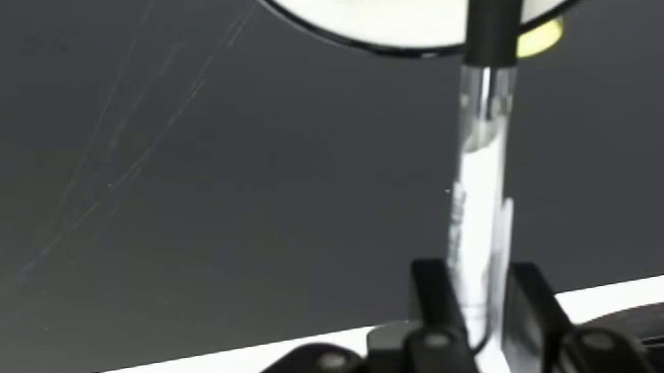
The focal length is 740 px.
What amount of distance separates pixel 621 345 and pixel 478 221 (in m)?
0.042

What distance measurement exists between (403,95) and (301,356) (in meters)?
0.212

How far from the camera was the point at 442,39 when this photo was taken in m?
0.183

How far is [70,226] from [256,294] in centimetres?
11.9

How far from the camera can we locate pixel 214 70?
30.8 cm

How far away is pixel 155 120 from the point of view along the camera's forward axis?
33.3cm

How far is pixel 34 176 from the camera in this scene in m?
0.367

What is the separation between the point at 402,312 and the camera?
477 millimetres

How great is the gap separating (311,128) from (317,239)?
9.1 cm

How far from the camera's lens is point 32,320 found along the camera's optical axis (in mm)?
490

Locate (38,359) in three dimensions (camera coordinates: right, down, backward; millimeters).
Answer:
(-214, 127, -540)

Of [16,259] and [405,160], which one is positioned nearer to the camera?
[405,160]

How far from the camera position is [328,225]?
15.64 inches

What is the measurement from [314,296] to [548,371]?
1.093 feet

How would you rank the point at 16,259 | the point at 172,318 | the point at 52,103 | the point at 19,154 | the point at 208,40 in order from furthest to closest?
the point at 172,318, the point at 16,259, the point at 19,154, the point at 52,103, the point at 208,40

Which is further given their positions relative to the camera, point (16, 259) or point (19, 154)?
point (16, 259)

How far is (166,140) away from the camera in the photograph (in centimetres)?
34.3

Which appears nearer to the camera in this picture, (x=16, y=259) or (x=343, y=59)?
(x=343, y=59)

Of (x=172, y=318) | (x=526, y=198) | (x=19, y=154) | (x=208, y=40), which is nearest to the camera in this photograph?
(x=208, y=40)

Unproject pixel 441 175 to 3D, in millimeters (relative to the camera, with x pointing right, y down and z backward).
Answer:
(53, -5, -361)

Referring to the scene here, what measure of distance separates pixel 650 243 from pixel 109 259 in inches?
12.04

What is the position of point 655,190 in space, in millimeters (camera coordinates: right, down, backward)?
(162, 2, -371)

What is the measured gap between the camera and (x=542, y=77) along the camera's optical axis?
30.9 centimetres
